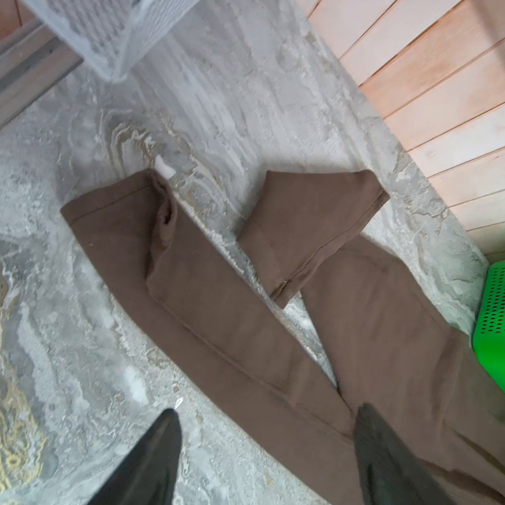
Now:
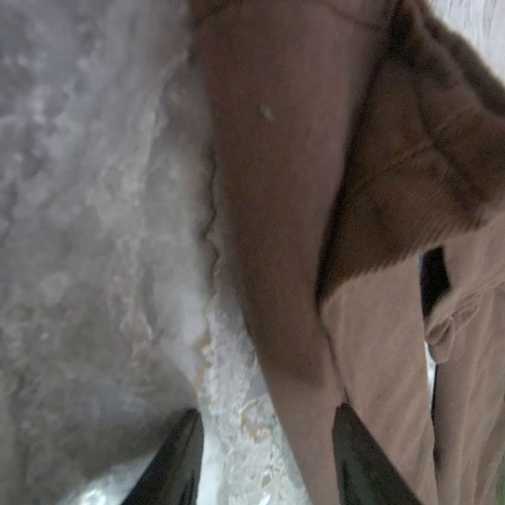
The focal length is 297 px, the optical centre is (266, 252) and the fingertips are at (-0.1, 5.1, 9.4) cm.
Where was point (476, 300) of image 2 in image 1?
[308, 266]
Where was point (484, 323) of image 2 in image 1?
[338, 280]
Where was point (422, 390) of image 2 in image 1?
[270, 329]
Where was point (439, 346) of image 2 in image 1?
[277, 298]
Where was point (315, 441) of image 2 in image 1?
[198, 366]
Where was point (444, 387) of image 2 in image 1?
[322, 329]
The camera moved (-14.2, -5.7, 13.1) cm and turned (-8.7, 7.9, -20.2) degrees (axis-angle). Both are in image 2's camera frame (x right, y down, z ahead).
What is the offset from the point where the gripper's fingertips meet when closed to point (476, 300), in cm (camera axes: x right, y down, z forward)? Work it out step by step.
In image 1: (308, 266)
Lens distortion: small
With the camera's turn undone = (308, 266) rotated by (8.7, -7.9, 20.2) degrees = (268, 228)
Parallax in x = 268 - 476 = -208 px
Pixels from centre = 268 - 266 = 2 px
Depth = (focal length * move right - pixels from centre * move ahead) / parallax = (297 * (-14.2) - 2 * 13.1) / (-208) = (-4217.4 - 26.2) / (-208) = -4243.6 / (-208) = 20.4 cm
Right of the camera: about 14.4 cm
Down from the camera: about 3.1 cm
From the fingertips = (right, down, depth) - fingertips = (14.4, 3.1, 20.4) - (-0.1, 5.1, 9.4) = (14.5, -2.0, 11.0) cm
Between the fingers? no
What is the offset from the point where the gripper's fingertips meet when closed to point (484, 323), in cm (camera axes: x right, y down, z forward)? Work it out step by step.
In image 1: (338, 280)
Lens distortion: small
With the camera's turn undone = (338, 280) rotated by (8.7, -7.9, 20.2) degrees = (290, 251)
Parallax in x = 290 - 484 = -194 px
Pixels from centre = 290 - 266 = 24 px
Depth = (focal length * move right - pixels from centre * move ahead) / parallax = (297 * (-14.2) - 24 * 13.1) / (-194) = (-4217.4 - 314.4) / (-194) = -4531.8 / (-194) = 23.4 cm
Right of the camera: about 17.2 cm
Down from the camera: about 5.2 cm
From the fingertips = (right, down, depth) - fingertips = (17.2, 5.2, 23.4) - (-0.1, 5.1, 9.4) = (17.3, 0.1, 14.0) cm
Between the fingers? no
